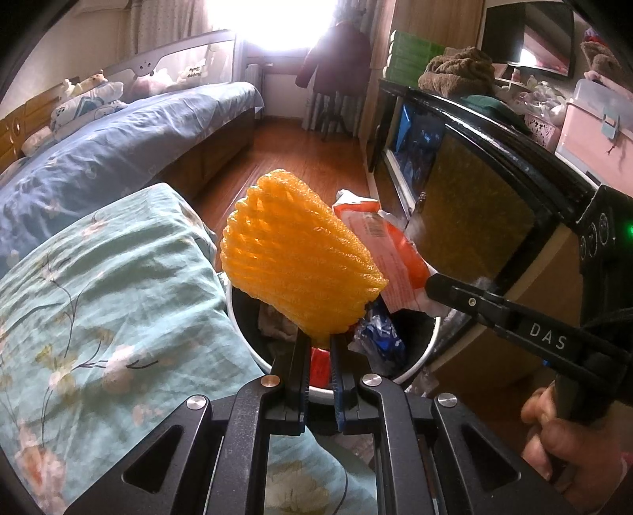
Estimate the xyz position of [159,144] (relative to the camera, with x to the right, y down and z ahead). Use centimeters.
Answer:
(-50.6, -40.3, 57.3)

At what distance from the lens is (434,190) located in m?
0.503

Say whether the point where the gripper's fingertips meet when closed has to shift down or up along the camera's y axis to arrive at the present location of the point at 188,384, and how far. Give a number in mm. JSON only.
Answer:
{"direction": "down", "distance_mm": 34}

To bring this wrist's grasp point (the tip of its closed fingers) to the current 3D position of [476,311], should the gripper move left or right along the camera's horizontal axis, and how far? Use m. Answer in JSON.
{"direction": "right", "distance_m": 0.098}

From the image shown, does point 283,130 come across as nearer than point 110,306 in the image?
No

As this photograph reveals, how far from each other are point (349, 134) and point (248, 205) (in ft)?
7.806

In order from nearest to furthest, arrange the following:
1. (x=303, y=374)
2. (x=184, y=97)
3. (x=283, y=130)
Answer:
(x=303, y=374)
(x=184, y=97)
(x=283, y=130)

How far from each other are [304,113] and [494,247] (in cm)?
233.6

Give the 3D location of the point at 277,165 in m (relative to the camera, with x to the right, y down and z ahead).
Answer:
(-0.278, -0.683, 1.454)

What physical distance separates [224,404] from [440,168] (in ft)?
1.873

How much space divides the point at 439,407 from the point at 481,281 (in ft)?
1.135

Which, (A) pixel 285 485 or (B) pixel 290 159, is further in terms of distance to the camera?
(B) pixel 290 159

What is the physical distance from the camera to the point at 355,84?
1488mm

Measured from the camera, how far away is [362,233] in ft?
0.564

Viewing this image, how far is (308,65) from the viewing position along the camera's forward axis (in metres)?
1.343

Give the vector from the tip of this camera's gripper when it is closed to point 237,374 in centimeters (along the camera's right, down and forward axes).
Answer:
(-5.2, 2.8, 0.8)

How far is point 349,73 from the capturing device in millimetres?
1401

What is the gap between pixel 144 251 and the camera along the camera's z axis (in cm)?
18.5

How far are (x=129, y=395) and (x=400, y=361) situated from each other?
22.7 cm

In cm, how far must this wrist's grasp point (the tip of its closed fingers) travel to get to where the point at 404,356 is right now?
12.8

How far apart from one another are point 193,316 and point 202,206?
3.577ft

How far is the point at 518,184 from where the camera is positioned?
0.769 ft

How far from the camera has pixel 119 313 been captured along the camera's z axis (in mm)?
146

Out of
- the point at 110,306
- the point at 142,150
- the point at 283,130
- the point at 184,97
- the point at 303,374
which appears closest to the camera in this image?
the point at 303,374

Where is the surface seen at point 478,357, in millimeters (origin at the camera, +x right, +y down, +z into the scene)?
(299, 160, 386)

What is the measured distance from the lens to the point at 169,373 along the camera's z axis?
0.127 m

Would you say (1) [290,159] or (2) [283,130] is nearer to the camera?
(1) [290,159]
